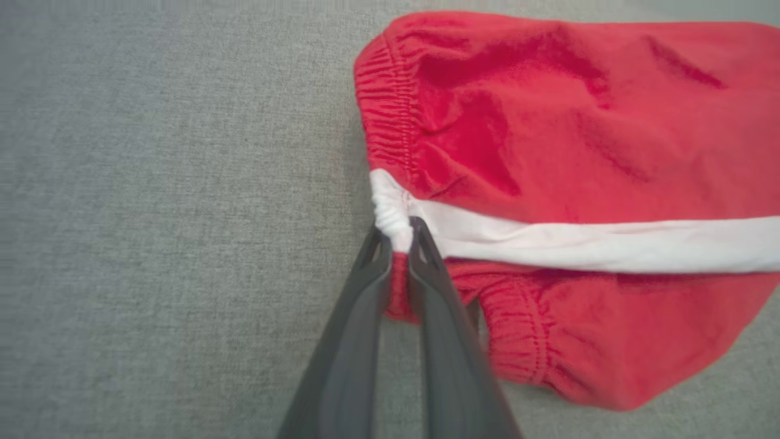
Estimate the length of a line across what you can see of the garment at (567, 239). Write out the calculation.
Physical size: about 14.0 cm
Opposite edges: (567, 22), (567, 398)
Apparent size = 398 - 22 = 376 px
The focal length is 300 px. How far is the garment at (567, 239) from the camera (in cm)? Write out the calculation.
Distance from the camera = focal length * physical size / apparent size = 300 * 14.0 / 376 = 11.2 cm
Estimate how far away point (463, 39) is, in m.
0.107
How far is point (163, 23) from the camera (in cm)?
15.6
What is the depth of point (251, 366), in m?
0.095
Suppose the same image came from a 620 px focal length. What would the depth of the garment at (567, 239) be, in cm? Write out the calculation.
Distance from the camera = focal length * physical size / apparent size = 620 * 14.0 / 376 = 23.1 cm
